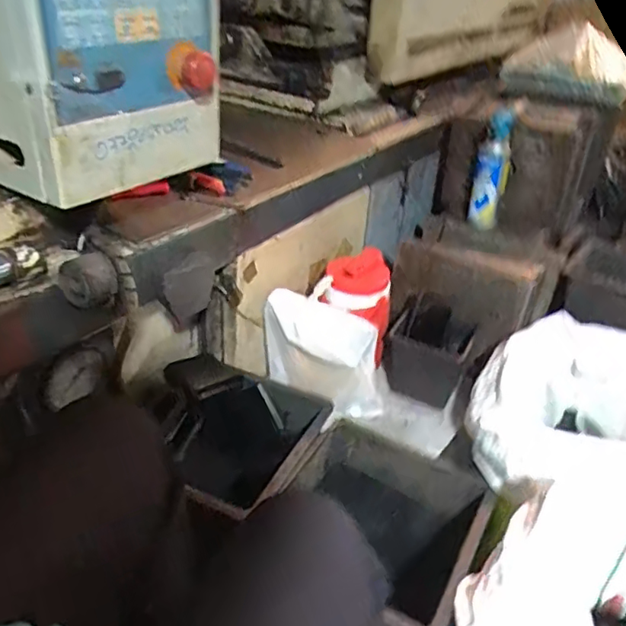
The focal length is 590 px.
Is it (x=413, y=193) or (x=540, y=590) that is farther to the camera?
(x=413, y=193)

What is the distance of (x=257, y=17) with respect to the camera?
1.276 m

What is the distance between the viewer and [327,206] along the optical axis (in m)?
1.031

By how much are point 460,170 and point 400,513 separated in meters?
0.812

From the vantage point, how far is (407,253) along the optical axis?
1.055 meters

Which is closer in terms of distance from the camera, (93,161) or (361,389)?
(93,161)

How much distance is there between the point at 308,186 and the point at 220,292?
23.0 cm

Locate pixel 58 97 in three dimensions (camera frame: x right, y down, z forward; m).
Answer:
(-0.234, -0.198, 0.542)

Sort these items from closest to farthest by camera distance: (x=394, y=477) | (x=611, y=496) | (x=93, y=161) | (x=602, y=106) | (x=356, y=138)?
(x=93, y=161) → (x=611, y=496) → (x=394, y=477) → (x=356, y=138) → (x=602, y=106)

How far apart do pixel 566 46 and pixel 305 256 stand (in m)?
0.925

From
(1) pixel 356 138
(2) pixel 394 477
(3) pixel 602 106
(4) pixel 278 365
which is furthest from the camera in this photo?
(3) pixel 602 106

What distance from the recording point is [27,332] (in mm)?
613

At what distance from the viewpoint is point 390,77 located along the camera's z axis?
128.1cm

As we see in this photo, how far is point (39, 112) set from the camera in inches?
21.19

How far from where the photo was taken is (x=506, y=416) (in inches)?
33.10

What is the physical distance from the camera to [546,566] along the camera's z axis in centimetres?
64.8

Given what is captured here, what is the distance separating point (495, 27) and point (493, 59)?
9.7cm

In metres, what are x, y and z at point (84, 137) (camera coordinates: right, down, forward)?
(-0.221, -0.170, 0.570)

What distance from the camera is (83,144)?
577mm

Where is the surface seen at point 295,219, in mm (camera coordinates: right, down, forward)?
(-29, -153, 967)

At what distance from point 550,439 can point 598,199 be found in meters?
0.850

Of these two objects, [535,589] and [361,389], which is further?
[361,389]

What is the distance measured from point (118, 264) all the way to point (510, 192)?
3.130 feet
